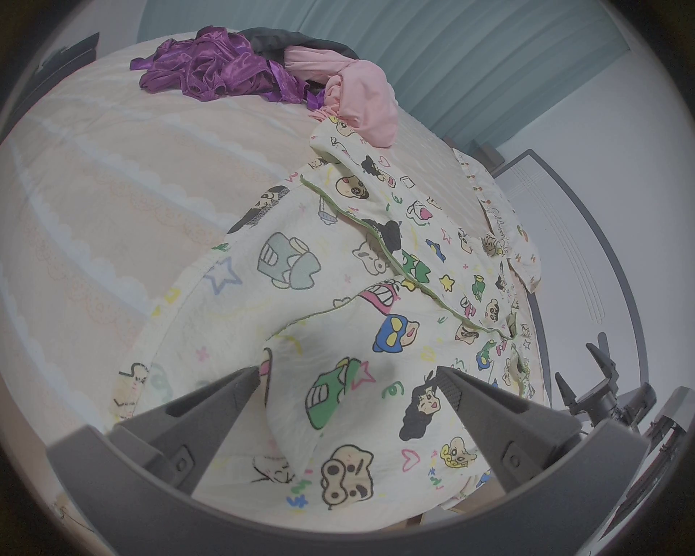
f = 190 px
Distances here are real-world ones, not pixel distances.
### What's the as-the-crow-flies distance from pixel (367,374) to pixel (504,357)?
approximately 28.5 centimeters

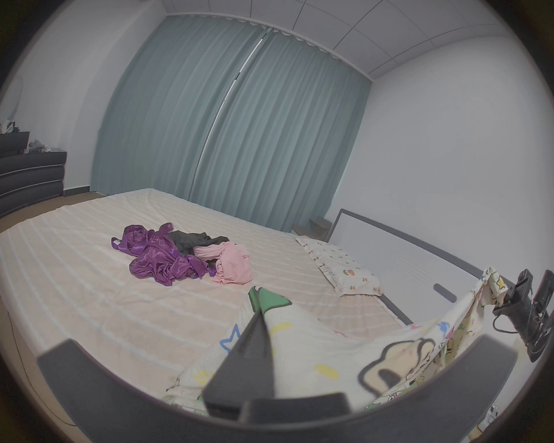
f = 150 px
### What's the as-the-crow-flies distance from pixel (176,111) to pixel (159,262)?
approximately 173.6 centimeters

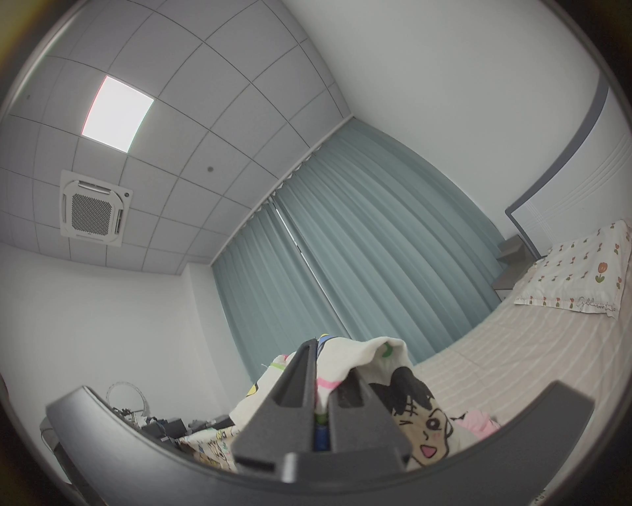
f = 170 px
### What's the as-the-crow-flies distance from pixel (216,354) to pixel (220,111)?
approximately 283.2 centimeters

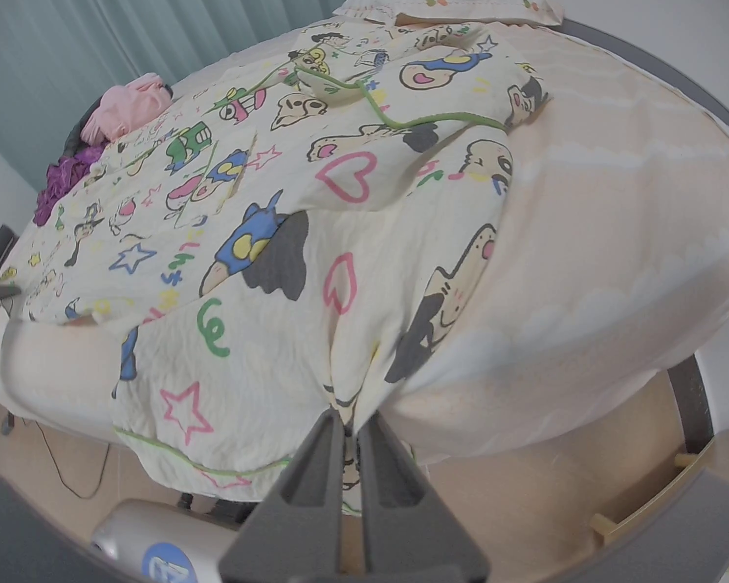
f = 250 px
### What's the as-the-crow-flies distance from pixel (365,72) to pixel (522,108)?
approximately 14.0 centimeters

